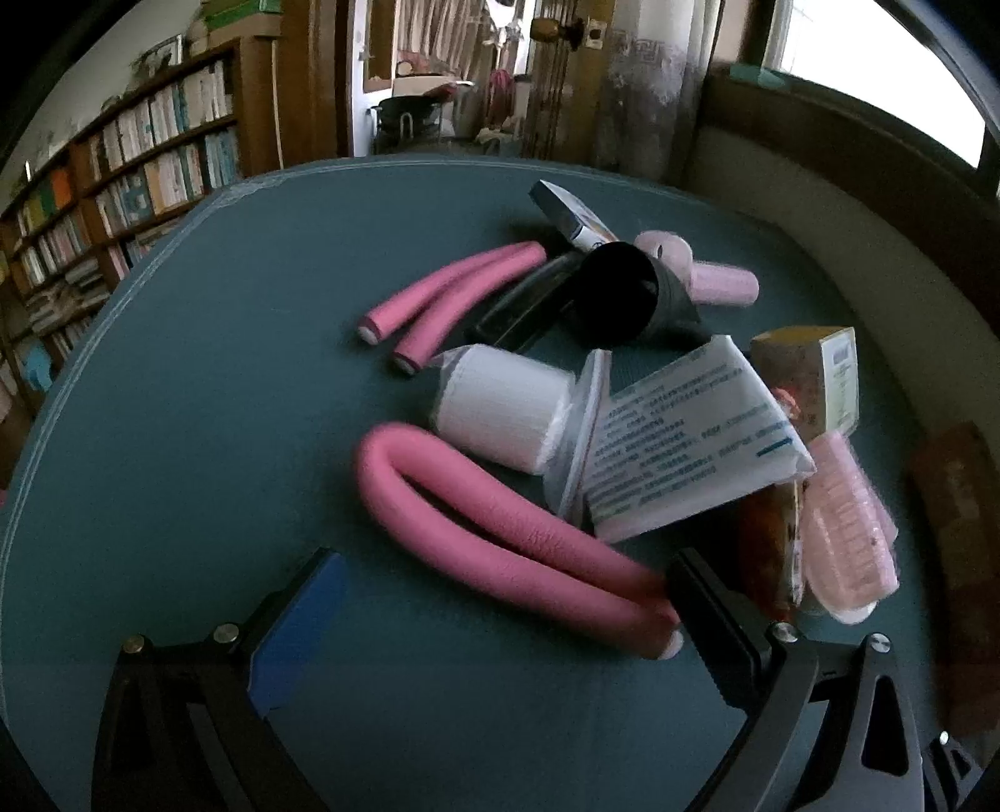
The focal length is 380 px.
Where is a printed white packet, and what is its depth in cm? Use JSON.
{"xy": [682, 431], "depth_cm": 11.0}
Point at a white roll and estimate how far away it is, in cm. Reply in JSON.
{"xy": [500, 406], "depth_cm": 11.7}
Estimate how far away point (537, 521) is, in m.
0.109
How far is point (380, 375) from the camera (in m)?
0.161
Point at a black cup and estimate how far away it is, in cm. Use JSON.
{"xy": [616, 294], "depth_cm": 17.2}
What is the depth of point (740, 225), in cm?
35.4
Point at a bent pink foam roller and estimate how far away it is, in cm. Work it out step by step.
Location: (500, 550)
Endpoints: (488, 595), (542, 509)
Span in the image = sqrt((542 - 488)^2 + (595 - 509)^2) = 102 px
Physical span ≈ 3.0 cm
Distance = focal length * physical span / span in the image = 380 * 3.0 / 102 = 11.2 cm
